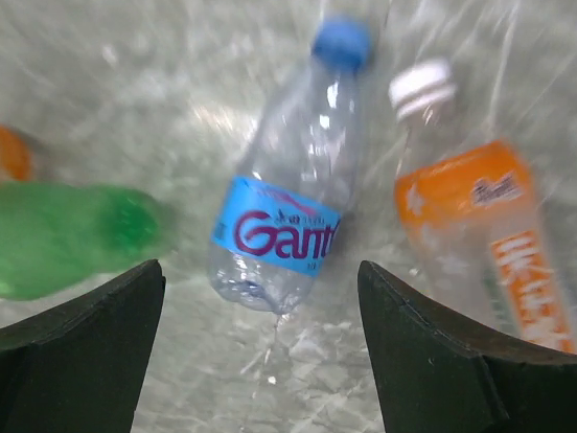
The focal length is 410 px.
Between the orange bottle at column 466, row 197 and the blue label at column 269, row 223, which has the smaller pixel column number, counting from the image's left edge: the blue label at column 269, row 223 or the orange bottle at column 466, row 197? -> The blue label
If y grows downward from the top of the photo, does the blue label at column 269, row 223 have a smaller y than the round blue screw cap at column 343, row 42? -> No
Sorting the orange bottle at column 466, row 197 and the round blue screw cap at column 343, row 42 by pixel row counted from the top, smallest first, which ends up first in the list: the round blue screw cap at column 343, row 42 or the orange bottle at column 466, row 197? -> The round blue screw cap
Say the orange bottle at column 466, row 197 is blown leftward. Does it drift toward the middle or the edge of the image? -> The middle
